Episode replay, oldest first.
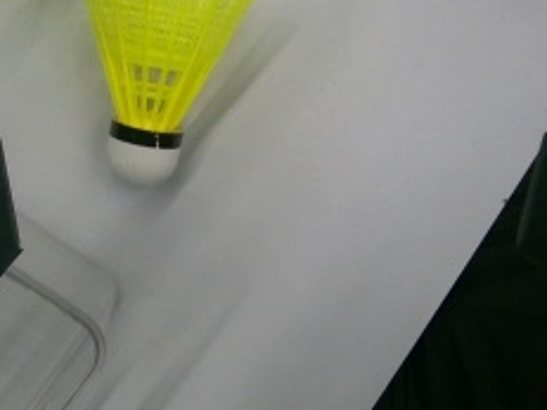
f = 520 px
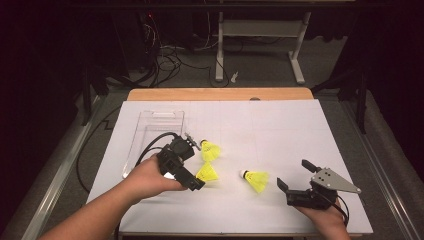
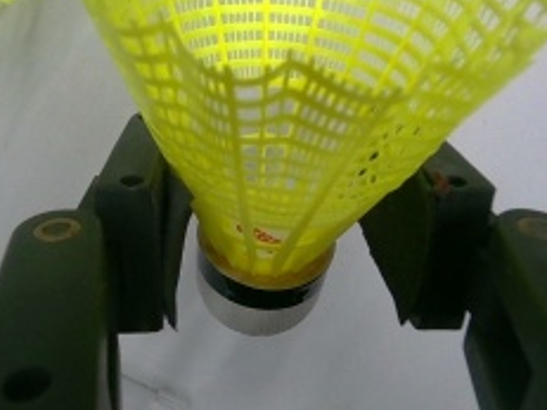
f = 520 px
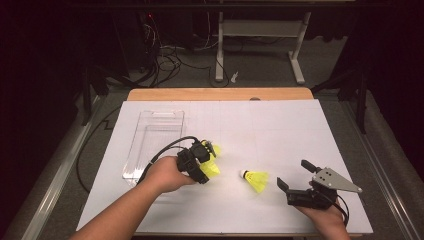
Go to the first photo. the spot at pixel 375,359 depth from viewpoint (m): 0.230
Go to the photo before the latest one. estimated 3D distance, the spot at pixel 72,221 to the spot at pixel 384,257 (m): 0.058
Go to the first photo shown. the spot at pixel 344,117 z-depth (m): 0.220
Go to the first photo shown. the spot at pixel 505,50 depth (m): 0.238
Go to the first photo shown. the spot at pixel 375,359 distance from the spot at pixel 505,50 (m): 0.151
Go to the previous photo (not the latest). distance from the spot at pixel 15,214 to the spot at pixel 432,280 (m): 0.108
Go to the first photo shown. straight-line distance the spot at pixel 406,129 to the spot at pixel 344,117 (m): 0.029
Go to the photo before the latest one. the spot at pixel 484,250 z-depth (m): 0.083
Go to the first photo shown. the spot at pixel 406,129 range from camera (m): 0.228
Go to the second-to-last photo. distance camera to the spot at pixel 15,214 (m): 0.135
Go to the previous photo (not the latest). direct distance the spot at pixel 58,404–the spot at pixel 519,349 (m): 0.061
